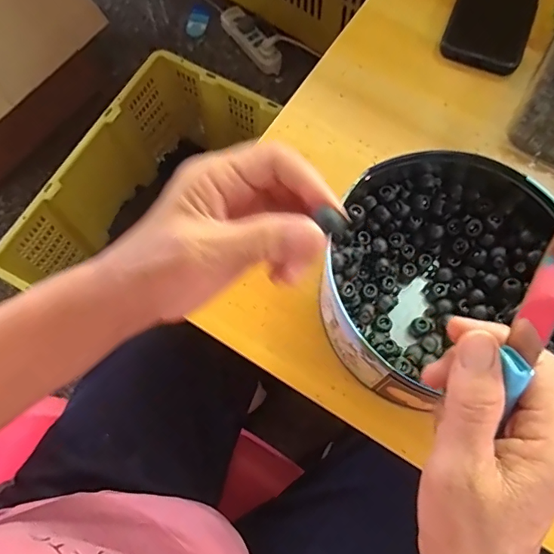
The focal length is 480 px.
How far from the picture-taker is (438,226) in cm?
39.3

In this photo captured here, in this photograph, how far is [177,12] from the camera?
122.0 cm

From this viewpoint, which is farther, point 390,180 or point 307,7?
point 307,7

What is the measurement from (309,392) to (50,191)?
1.960ft

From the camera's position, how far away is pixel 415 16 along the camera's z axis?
0.498m

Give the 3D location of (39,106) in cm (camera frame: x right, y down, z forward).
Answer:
(-49.3, -35.2, 104.3)

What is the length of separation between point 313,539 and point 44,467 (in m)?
0.269

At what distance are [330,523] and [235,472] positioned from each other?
17.8 centimetres

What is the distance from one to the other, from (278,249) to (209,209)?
0.045m

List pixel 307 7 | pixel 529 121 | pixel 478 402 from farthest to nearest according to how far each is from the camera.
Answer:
pixel 307 7 > pixel 529 121 > pixel 478 402

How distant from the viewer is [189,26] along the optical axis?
1198 millimetres

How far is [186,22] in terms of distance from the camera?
3.966 ft

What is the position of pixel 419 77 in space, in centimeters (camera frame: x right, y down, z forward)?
(14.0, -19.3, 47.9)

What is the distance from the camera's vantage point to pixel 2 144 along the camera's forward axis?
3.398 ft

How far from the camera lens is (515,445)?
20.1 cm

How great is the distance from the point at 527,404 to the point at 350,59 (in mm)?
386

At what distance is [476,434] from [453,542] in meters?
0.047

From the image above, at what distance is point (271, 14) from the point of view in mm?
1121

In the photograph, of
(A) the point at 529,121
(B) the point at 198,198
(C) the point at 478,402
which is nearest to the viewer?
(C) the point at 478,402

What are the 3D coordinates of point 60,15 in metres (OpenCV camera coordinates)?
(-0.370, -0.445, 0.872)

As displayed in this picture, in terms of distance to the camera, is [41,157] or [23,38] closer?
[23,38]

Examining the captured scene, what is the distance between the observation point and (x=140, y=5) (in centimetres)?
123.8

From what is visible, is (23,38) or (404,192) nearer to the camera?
(404,192)
